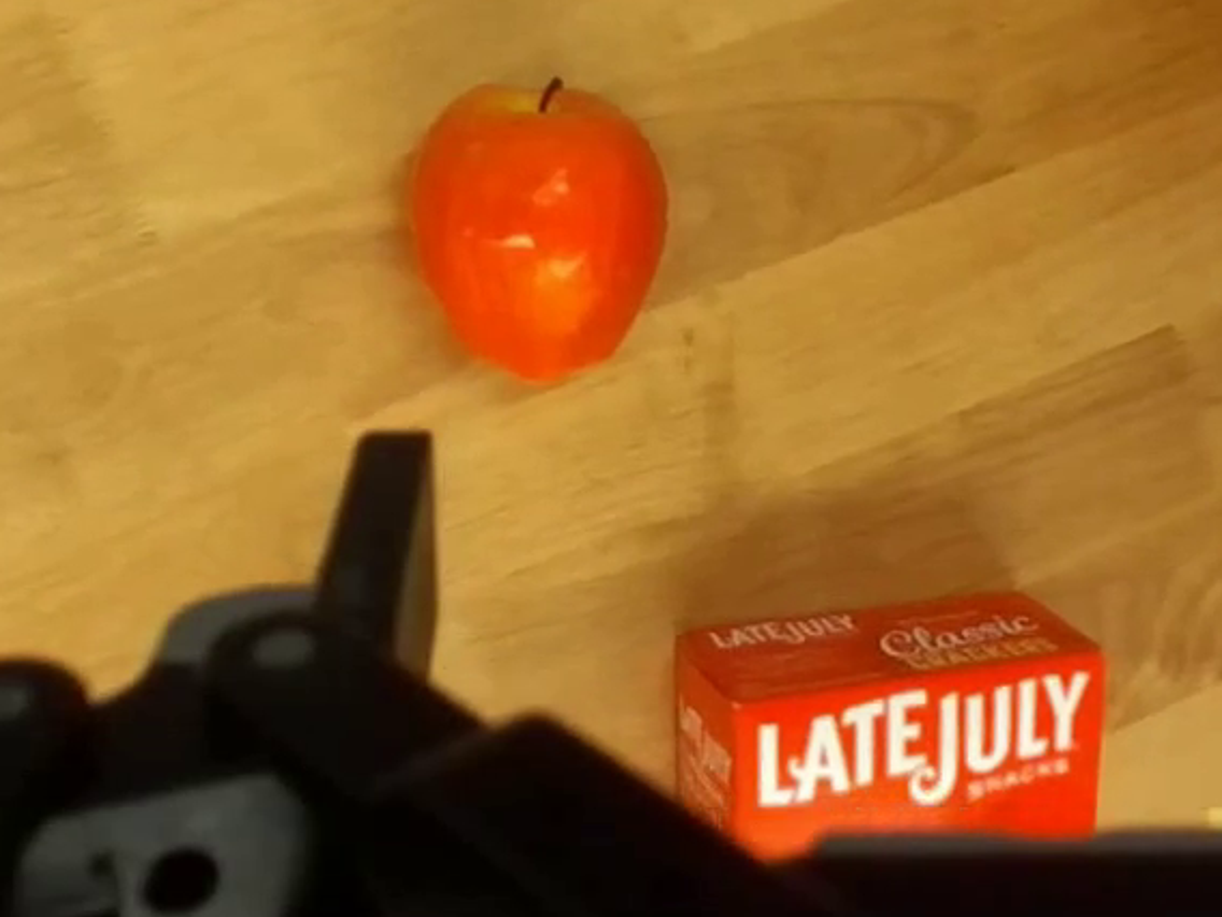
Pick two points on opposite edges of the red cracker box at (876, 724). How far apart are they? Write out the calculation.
Actual size ≈ 14.4 cm
Edges: (678, 739), (1103, 709)
Size in pixels = √((1103 − 678)² + (739 − 709)²) = 426 px
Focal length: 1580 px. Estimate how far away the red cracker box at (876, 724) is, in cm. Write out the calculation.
Depth = focal length × actual size ÷ size in pixels = 1580 × 14.4 ÷ 426 = 53.4 cm
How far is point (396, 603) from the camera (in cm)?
12.4
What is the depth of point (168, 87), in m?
0.469
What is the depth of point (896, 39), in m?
0.530
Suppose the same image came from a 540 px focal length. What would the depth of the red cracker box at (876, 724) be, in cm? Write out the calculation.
Depth = focal length × actual size ÷ size in pixels = 540 × 14.4 ÷ 426 = 18.3 cm
